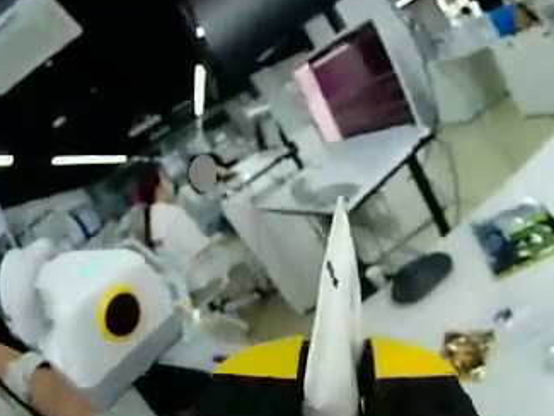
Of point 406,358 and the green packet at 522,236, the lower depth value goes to point 406,358.
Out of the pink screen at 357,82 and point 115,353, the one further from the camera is the pink screen at 357,82.
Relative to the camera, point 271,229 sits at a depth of 1854 millimeters.
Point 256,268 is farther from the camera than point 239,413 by 2314 millimeters.
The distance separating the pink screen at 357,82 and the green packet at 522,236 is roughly 457 millimeters.
